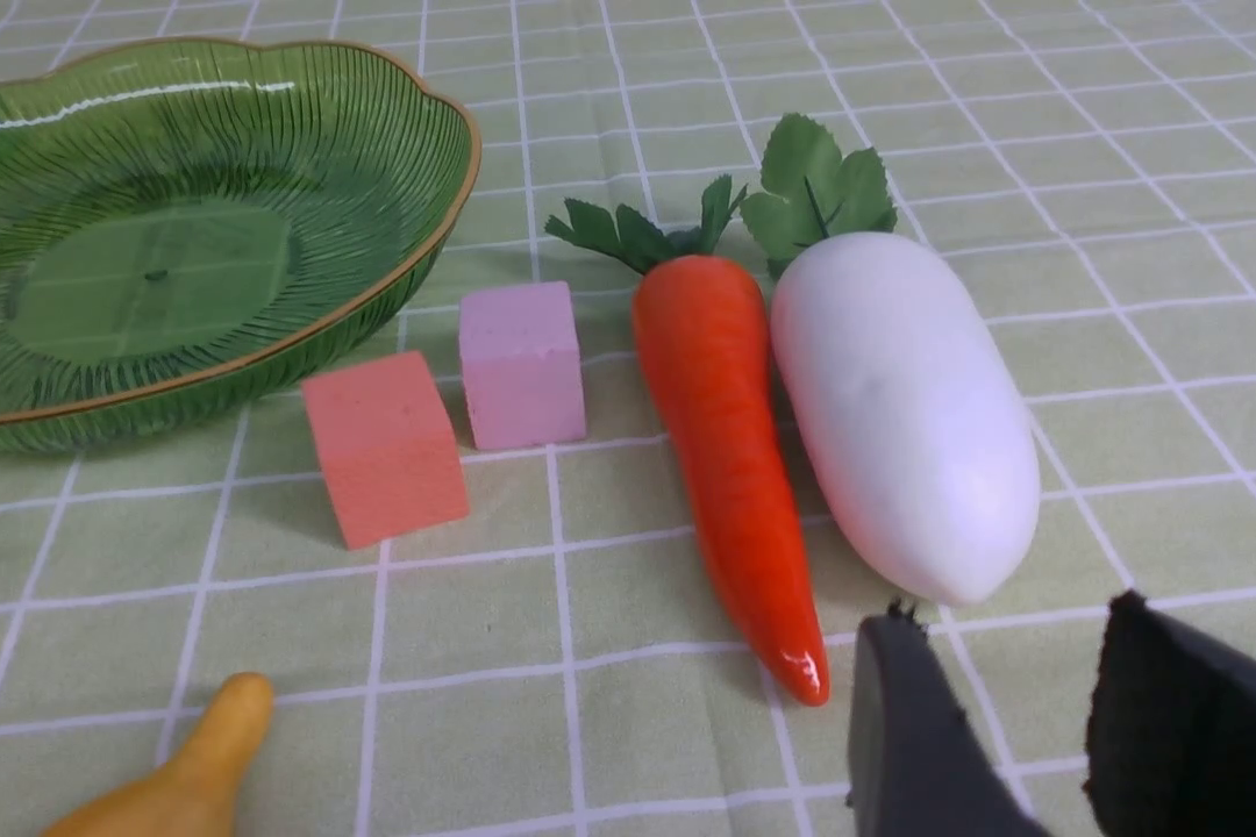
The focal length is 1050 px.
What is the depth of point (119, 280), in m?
0.415
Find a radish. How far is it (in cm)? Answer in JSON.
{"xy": [903, 407], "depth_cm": 27.5}
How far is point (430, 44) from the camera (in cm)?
57.1
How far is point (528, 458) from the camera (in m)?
0.336
